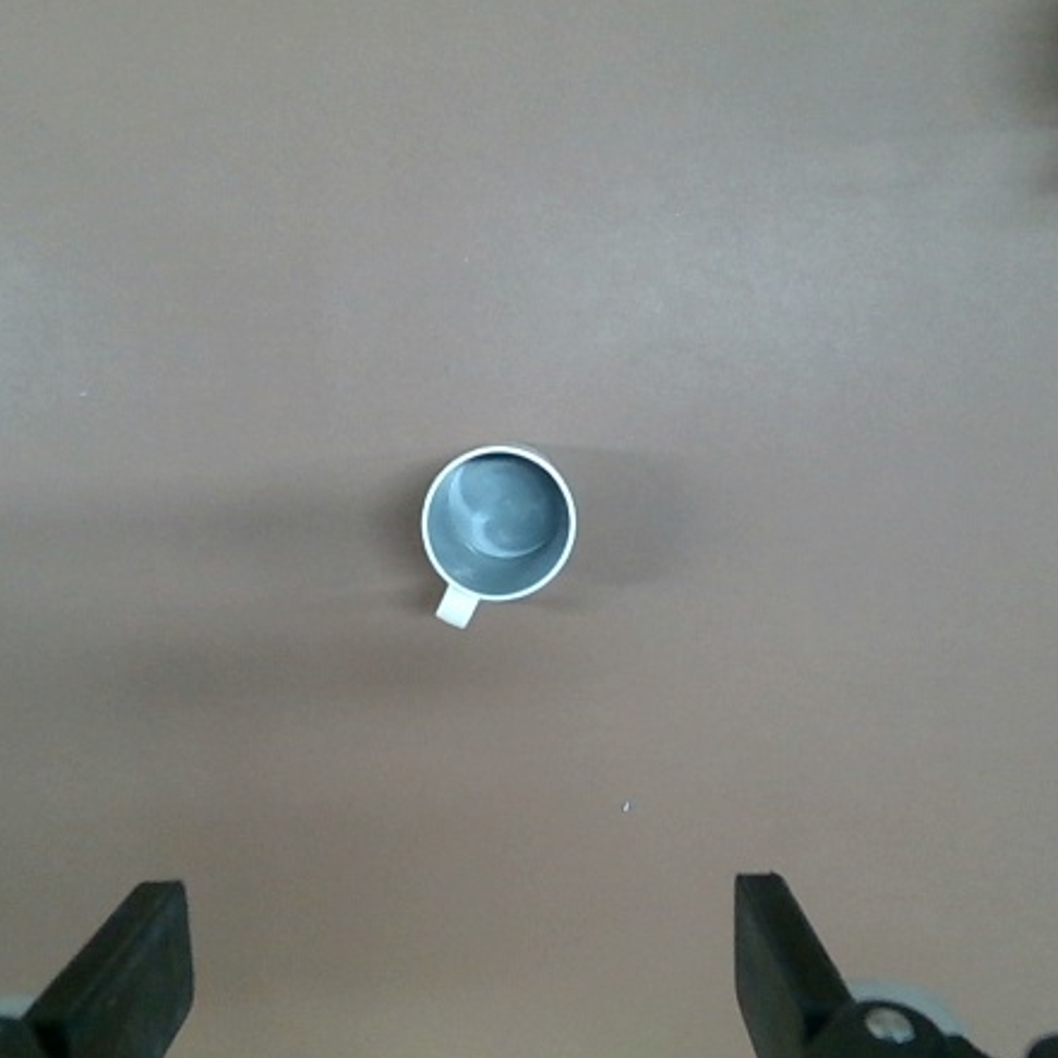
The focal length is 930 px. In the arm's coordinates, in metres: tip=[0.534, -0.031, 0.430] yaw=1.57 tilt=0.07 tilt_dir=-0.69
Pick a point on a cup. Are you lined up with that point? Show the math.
Cup: pixel (497, 519)
Spot straight below the gripper: (534, 530)
Offset right in the image ≈ -0.023 m
Offset up in the image ≈ 0.007 m
Image right, in the arm's axes = (cos(yaw), sin(yaw)) = (cos(1.57), sin(1.57)) = (0.001, 1.000)
Image up, in the arm's axes = (-sin(yaw), cos(yaw)) = (-1.000, 0.001)
Move = offset right · image right + offset up · image up = -0.023 · (0.001, 1.000) + 0.007 · (-1.000, 0.001) = (-0.007, -0.023) m
Goal = tip + move = (0.534, -0.031) + (-0.007, -0.023) = (0.527, -0.054) m
Length of the move = √((-0.007)² + (-0.023)²) = 0.024 m
Lined up (within 0.02 m)? 0.024 ≥ 0.02, so no
